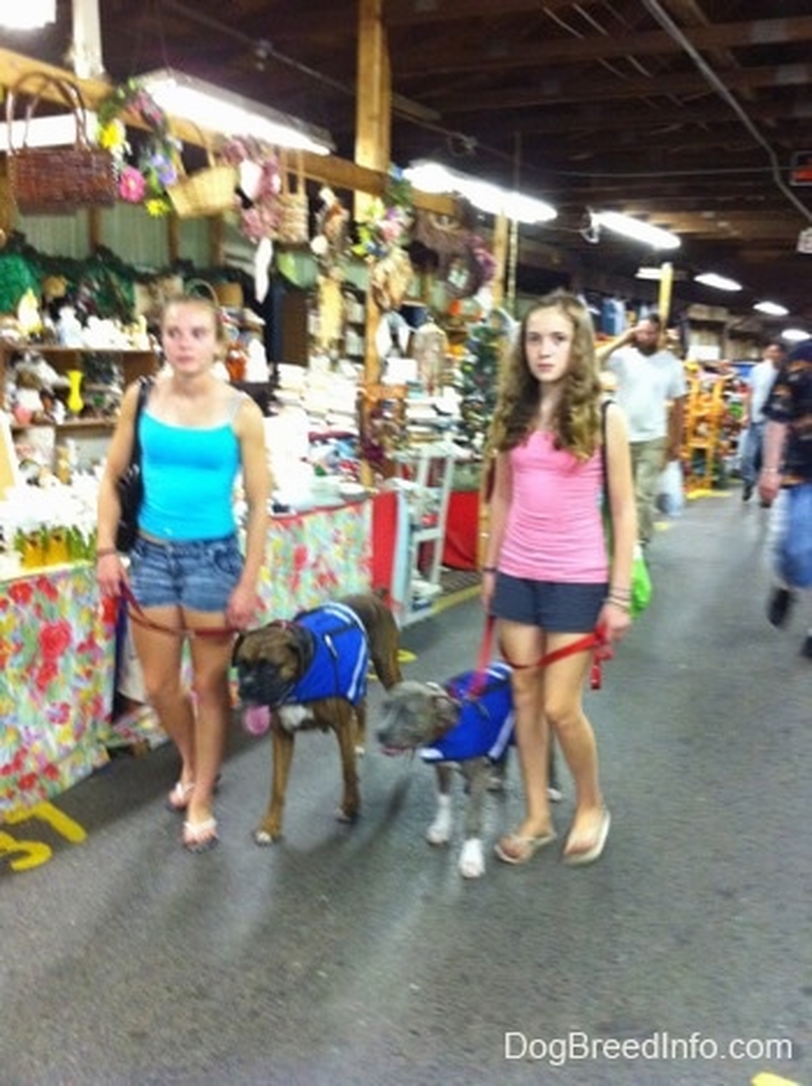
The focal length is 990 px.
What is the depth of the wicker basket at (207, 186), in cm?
411.3
